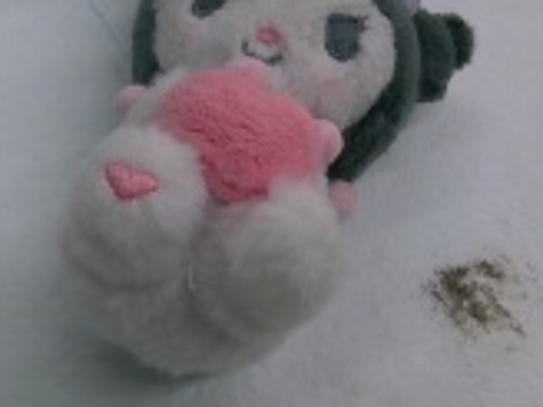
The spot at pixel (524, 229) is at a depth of 198mm.
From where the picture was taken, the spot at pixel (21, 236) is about 160mm away.
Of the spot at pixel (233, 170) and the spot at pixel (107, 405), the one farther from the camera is the spot at pixel (107, 405).
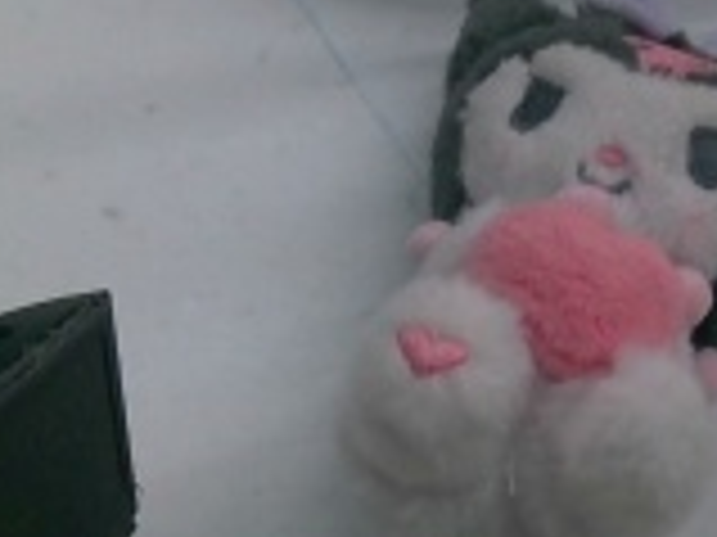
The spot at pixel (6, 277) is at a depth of 190mm.
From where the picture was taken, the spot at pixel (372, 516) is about 129mm away.
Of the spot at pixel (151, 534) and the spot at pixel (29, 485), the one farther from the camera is the spot at pixel (151, 534).
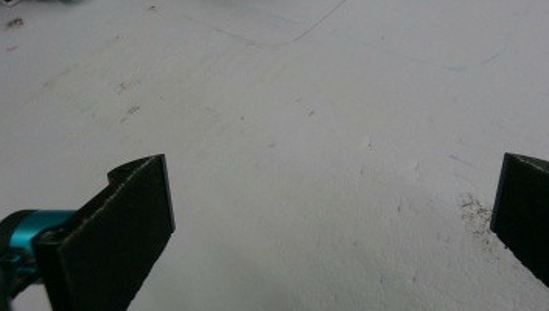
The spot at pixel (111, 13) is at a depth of 343mm.
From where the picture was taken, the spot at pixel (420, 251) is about 147mm away.
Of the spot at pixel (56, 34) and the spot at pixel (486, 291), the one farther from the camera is the spot at pixel (56, 34).
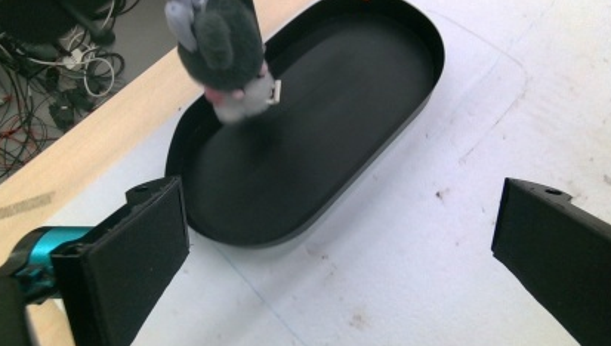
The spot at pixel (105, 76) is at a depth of 1122mm.
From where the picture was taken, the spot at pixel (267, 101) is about 263mm away.
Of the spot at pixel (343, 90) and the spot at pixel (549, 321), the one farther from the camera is the spot at pixel (343, 90).
